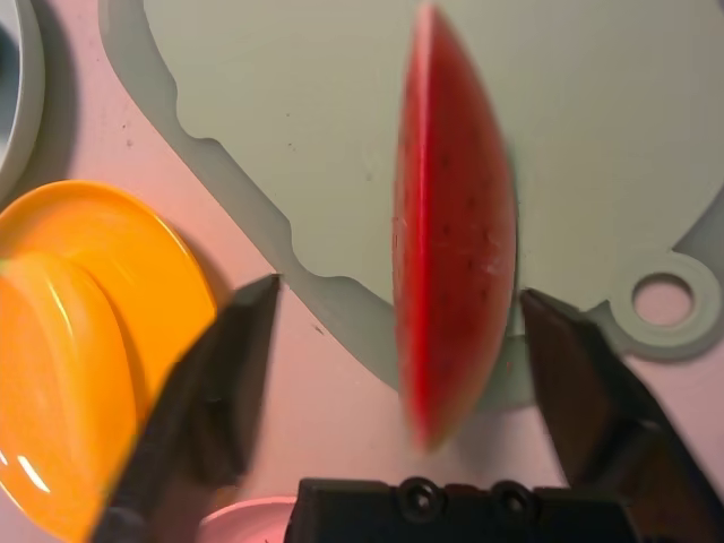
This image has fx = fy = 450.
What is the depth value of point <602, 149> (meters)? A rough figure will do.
That's 0.17 m.
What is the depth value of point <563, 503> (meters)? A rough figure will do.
That's 0.06 m.
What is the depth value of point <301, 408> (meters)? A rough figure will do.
That's 0.23 m.
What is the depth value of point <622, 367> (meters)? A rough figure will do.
That's 0.09 m.
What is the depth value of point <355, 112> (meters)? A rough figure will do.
That's 0.20 m.
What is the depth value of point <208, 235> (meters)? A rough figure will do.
That's 0.23 m.
